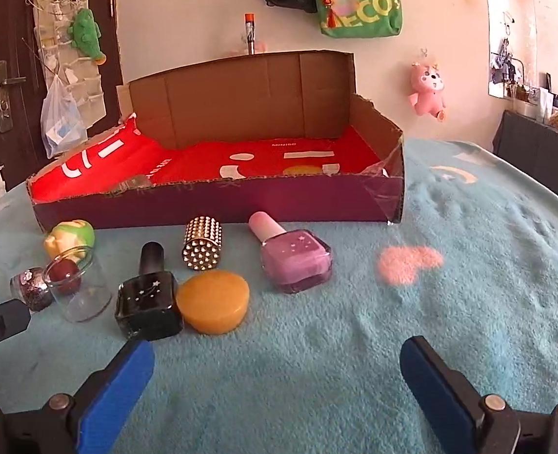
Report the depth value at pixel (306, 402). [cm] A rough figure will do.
Looks like 11cm.
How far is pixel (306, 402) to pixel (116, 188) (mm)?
They're about 279mm apart.
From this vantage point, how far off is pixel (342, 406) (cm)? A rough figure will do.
It's roughly 10cm from the lens.
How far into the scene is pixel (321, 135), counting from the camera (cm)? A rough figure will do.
The depth is 44cm.
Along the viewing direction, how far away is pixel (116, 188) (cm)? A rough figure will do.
Maybe 28cm.
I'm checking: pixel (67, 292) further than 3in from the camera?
yes
